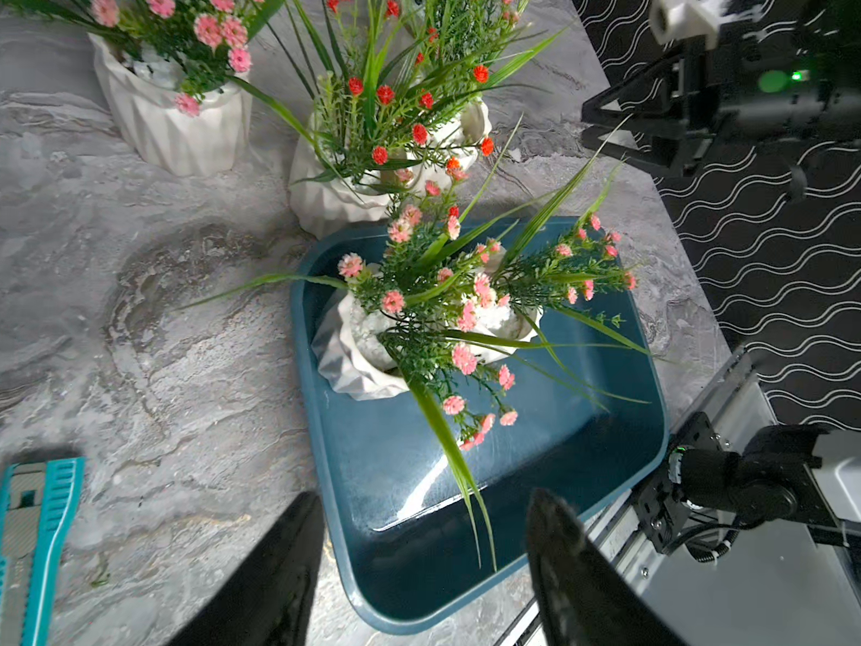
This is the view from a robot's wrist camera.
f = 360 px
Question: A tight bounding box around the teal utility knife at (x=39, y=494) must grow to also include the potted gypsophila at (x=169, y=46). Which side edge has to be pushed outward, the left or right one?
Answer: right

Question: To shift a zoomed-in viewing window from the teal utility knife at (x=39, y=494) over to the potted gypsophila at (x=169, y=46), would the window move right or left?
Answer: right

